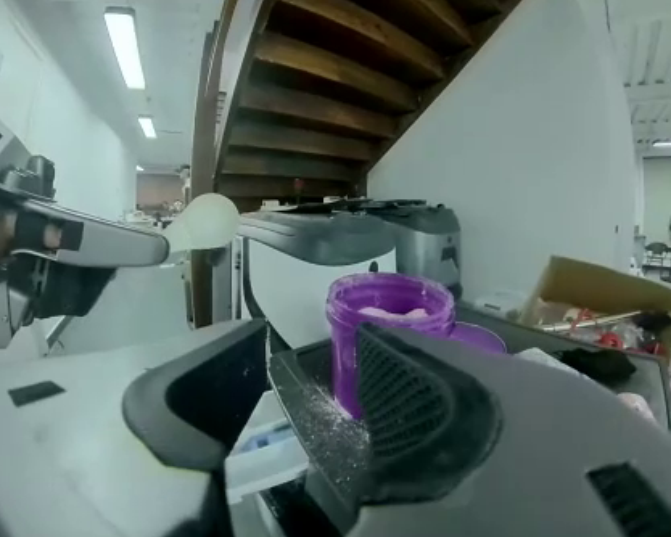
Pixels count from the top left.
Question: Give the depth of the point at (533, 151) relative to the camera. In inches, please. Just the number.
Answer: 40.2

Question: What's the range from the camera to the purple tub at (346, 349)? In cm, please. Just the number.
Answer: 30.7

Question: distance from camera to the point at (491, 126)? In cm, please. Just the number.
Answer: 113.1

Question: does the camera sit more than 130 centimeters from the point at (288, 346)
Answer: no

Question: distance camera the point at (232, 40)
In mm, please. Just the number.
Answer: 940

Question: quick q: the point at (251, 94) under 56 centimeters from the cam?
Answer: no

